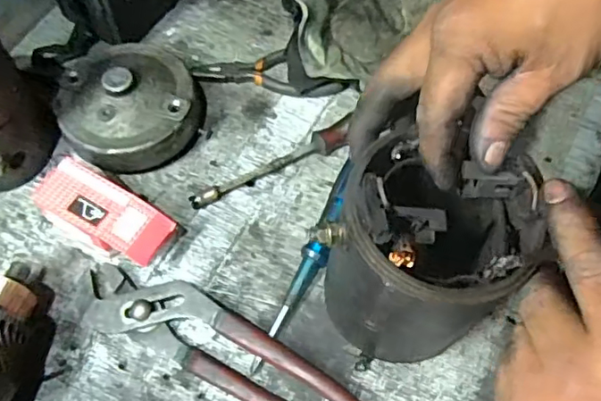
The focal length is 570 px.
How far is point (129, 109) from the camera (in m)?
0.44
